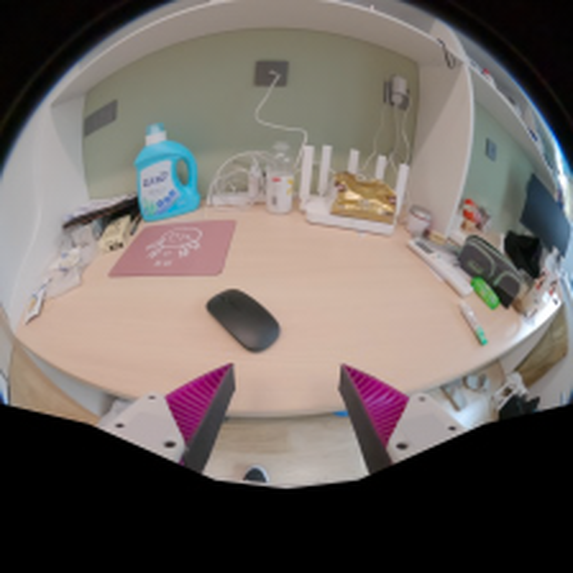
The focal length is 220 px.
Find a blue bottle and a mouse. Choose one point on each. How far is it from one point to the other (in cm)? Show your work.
Blue bottle: pixel (162, 193), depth ≈ 48.5 cm
Mouse: pixel (246, 318), depth ≈ 27.8 cm
Offset across the image ≈ 39.7 cm
Depth offset = 48.5 - 27.8 = 20.7 cm
Straight-line distance = sqrt(offset across the image^2 + depth offset^2) = sqrt(39.7^2 + 20.7^2) = 44.8 cm
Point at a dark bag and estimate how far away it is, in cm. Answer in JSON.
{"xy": [471, 251], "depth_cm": 38.2}
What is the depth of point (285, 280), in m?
0.365
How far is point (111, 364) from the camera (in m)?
0.217
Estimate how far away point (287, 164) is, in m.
0.473
